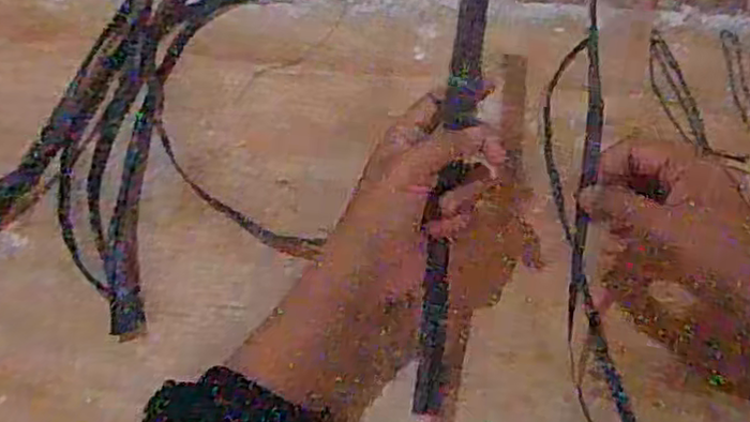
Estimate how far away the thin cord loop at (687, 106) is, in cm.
49.5
